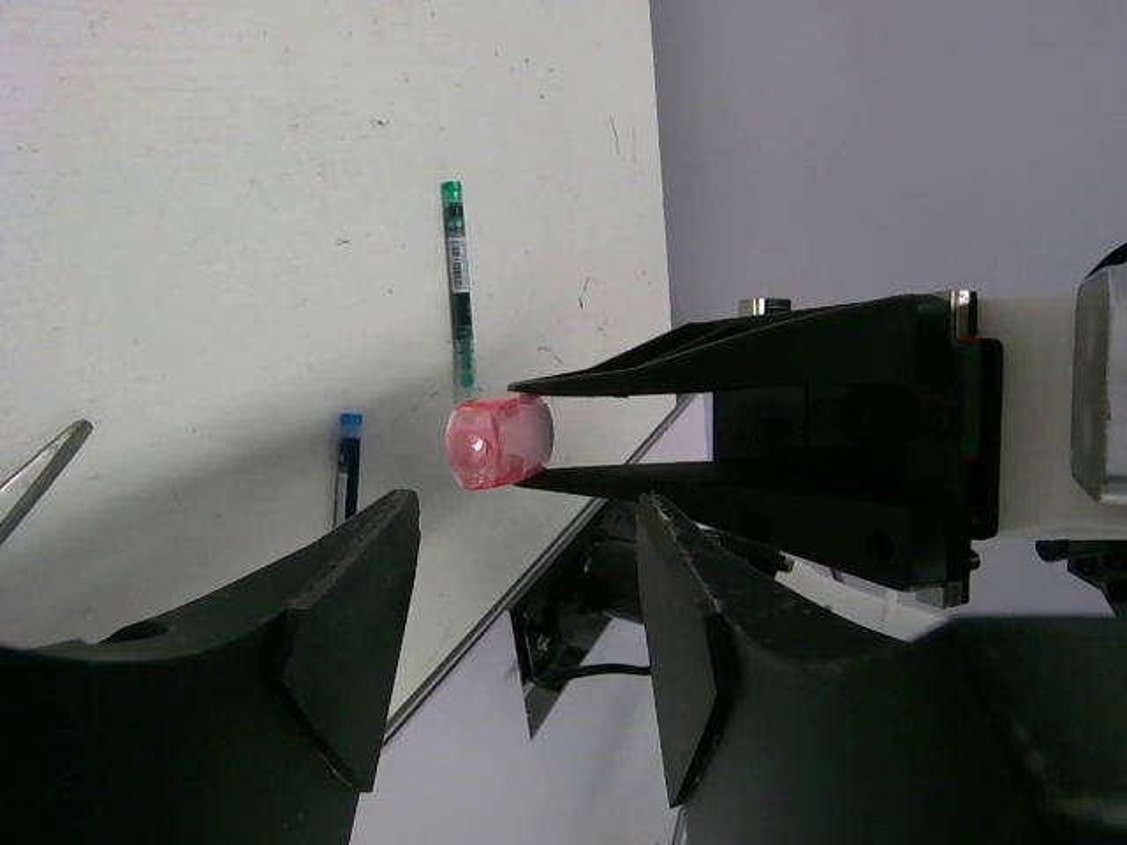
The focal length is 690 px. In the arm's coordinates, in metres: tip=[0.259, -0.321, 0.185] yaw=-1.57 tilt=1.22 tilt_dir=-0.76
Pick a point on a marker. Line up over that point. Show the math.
Marker: at (349, 423)
Going straight down, the gripper lands at: (91, 444)
Offset right in the picture ≈ 0.111 m
Offset up in the picture ≈ -0.004 m
Picture right, in the arm's axes = (cos(yaw), sin(yaw)) = (cos(-1.57), sin(-1.57)) = (0.001, -1.000)
Picture up, in the arm's axes = (-sin(yaw), cos(yaw)) = (1.000, 0.001)
Move = offset right * picture right + offset up * picture up = 0.111 * (0.001, -1.000) + (-0.004) * (1.000, 0.001) = (-0.004, -0.111) m
Target = tip + move = (0.259, -0.321) + (-0.004, -0.111) = (0.255, -0.432) m
Length of the move = sqrt((-0.004)^2 + (-0.111)^2) = 0.111 m
Already lined up (within 0.02 m)? 0.111 >= 0.02, so no
